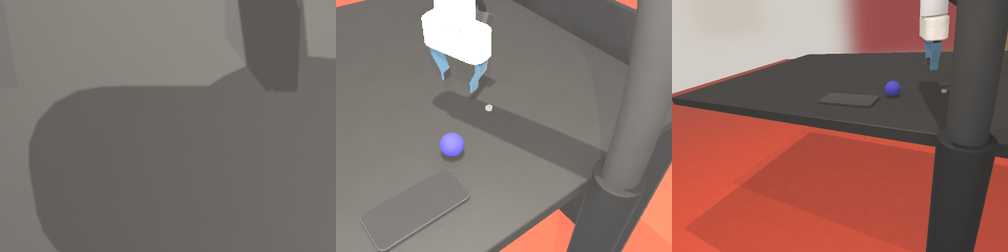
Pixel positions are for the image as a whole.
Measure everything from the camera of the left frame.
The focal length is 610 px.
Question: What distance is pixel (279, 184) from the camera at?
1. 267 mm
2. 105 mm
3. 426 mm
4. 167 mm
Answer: 4

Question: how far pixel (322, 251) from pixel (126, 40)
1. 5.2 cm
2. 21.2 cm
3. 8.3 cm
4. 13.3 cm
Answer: 3

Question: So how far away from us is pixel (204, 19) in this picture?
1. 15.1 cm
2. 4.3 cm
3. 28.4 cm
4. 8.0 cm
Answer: 1

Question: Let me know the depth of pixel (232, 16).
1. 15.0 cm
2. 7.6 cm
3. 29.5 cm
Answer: 1

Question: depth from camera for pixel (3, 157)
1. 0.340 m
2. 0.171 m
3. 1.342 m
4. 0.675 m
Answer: 2

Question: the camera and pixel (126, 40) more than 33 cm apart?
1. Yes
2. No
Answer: 2

